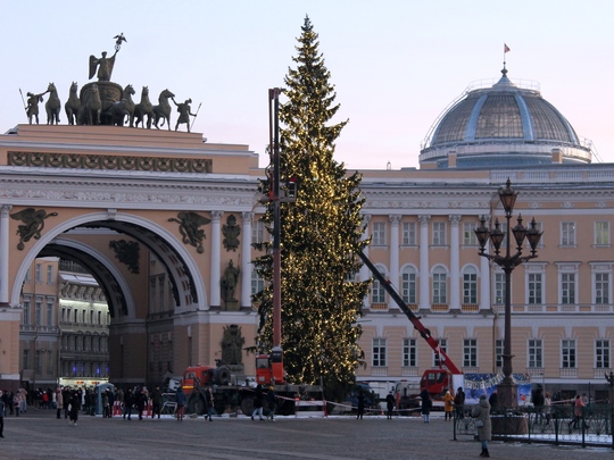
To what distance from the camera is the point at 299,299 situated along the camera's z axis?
70.7m

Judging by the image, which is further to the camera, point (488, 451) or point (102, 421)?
point (102, 421)

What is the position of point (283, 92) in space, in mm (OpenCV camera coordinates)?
(-1065, -6286, 73931)

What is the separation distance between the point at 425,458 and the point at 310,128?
35.8 meters

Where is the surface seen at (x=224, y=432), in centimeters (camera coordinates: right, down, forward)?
(-273, 671, 5358)

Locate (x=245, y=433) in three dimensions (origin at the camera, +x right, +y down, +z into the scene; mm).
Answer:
(-2011, 6607, 52502)

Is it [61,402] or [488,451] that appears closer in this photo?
[488,451]

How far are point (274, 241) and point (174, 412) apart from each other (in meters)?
14.2

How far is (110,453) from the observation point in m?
38.8

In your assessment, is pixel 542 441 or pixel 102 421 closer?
pixel 542 441

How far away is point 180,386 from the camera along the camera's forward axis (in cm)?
6941

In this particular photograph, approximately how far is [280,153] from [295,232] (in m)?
3.94

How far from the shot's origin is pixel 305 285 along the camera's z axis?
70.9m

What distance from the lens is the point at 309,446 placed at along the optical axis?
143 ft

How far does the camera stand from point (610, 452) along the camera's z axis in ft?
138

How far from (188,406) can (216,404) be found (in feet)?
6.52

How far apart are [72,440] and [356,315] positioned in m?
28.2

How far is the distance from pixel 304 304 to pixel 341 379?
3.80m

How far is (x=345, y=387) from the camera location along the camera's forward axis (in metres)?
72.2

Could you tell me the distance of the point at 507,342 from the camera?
48126 millimetres

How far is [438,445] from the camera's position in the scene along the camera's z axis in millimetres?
45707
